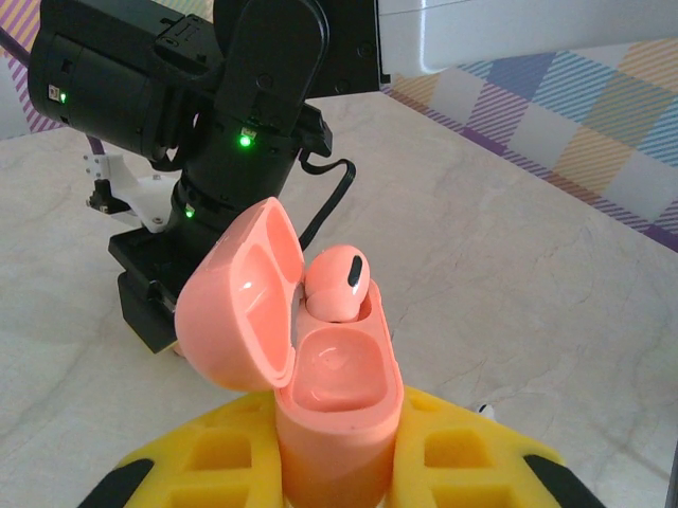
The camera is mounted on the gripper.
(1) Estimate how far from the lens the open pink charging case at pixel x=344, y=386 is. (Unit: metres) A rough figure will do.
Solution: Looks like 0.07 m.
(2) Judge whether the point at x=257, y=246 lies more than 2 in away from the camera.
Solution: yes
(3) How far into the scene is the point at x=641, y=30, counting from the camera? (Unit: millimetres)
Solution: Roughly 163 mm.
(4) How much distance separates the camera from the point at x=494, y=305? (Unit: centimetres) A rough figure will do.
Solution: 43 cm from the camera.
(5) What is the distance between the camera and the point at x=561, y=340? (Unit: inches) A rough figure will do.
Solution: I'd say 16 in.
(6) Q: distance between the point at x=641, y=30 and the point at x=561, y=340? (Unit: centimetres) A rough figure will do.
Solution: Around 33 cm, point to point.
